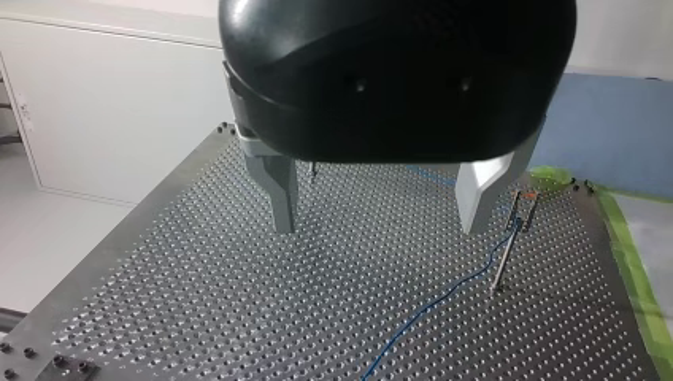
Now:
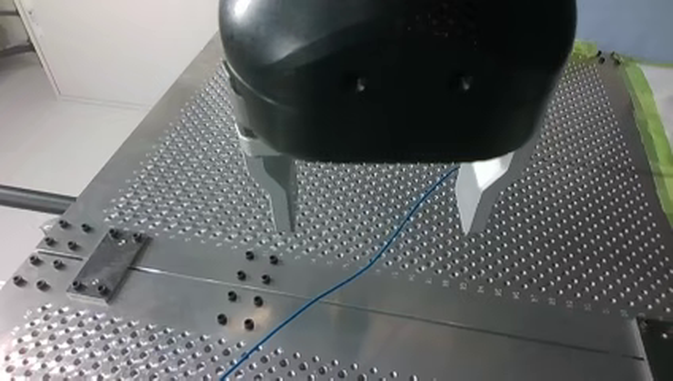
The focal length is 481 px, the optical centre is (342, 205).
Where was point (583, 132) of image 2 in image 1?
[561, 262]
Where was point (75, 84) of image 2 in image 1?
[58, 178]
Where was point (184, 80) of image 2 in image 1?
[162, 190]
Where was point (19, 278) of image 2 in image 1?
out of view
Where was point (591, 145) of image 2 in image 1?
[569, 276]
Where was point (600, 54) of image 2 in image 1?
[574, 182]
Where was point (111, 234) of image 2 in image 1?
[56, 362]
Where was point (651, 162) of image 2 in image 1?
[631, 297]
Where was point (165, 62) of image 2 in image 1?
[151, 161]
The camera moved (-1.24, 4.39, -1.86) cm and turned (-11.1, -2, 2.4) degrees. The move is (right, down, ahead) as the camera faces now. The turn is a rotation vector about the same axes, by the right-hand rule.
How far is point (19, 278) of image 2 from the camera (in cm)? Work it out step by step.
Same point in image 1: out of view, so can't triangulate
Depth ≈ 54.5 cm
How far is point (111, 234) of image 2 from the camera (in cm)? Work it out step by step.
Same point in image 1: (56, 362)
Lens distortion: small
With the camera's turn undone = (56, 362) rotated by (11.1, 2, -2.4) degrees = (95, 272)
Shift in y = 272 - 234 = 38 px
Pixels from centre = 272 - 205 = 67 px
Depth = (focal length * move down - pixels from centre * move ahead) / shift = (481 * 4.39 - 67 * (-1.86)) / 38 = (2111.59 - (-124.62)) / 38 = 2236.21 / 38 = 58.8 cm
